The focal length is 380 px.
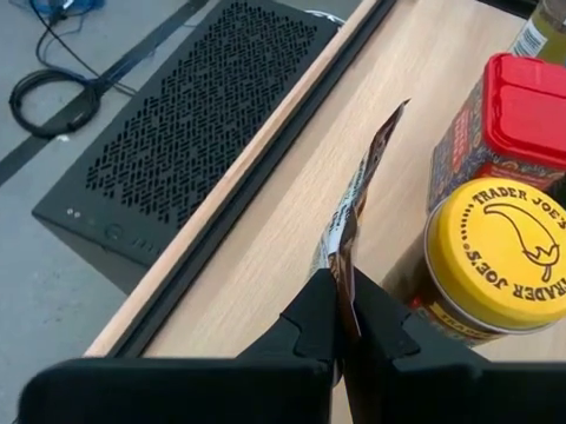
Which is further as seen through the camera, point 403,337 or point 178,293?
point 178,293

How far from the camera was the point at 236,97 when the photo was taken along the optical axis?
672mm

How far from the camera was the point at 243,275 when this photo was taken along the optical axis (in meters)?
0.220

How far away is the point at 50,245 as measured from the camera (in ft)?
3.839

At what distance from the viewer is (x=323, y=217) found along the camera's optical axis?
0.238 m

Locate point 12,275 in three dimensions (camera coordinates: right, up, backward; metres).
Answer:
(-0.772, -0.181, -1.124)

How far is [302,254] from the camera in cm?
22.6

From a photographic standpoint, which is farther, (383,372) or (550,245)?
(550,245)

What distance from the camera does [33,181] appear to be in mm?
1266

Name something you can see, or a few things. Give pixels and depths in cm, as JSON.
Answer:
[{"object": "black grille", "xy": [195, 130], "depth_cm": 63.5}, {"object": "yellow-lidded jar", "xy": [508, 254], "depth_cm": 10.7}]

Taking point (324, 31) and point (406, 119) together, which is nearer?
point (406, 119)

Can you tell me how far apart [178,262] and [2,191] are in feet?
3.904

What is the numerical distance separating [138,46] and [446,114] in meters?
1.588

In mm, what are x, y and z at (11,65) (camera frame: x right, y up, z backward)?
(-1030, 558, -1502)

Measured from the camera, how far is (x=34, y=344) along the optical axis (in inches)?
40.83

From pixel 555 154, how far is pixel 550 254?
82 mm

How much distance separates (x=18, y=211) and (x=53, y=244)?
173mm

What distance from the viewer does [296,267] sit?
22.3 centimetres
